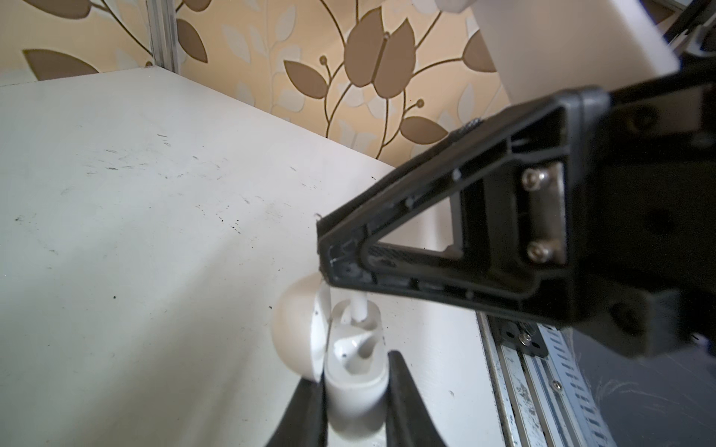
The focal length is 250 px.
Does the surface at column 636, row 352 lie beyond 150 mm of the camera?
no
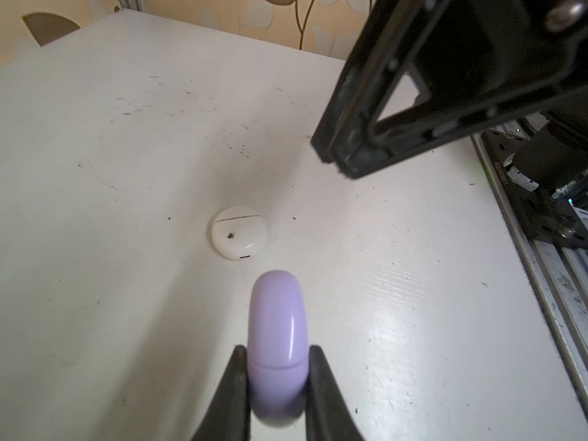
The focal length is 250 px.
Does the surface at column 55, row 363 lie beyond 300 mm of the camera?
no
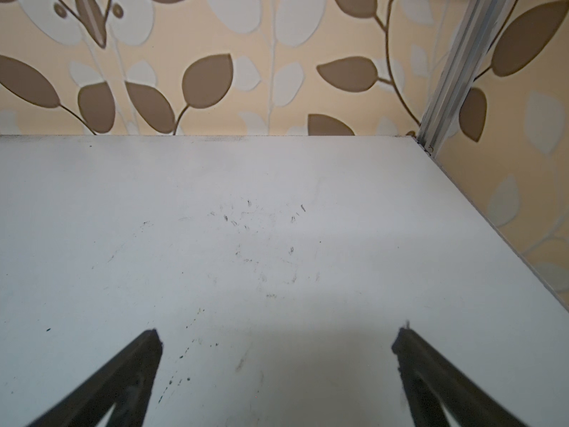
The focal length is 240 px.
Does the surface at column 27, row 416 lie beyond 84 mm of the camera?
yes
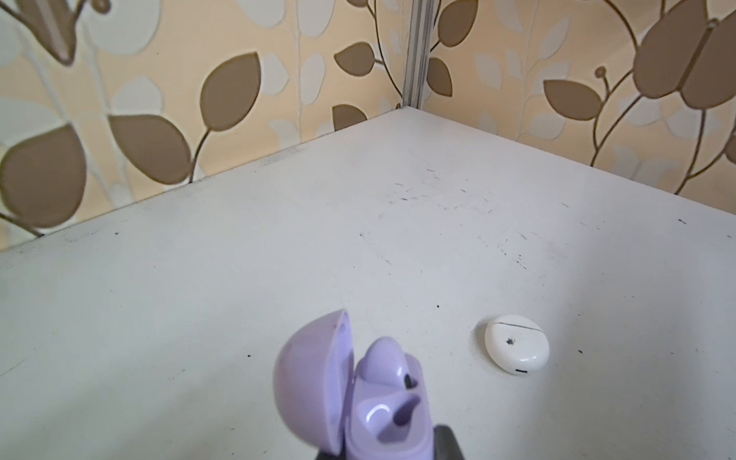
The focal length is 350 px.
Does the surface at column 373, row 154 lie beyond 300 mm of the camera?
yes
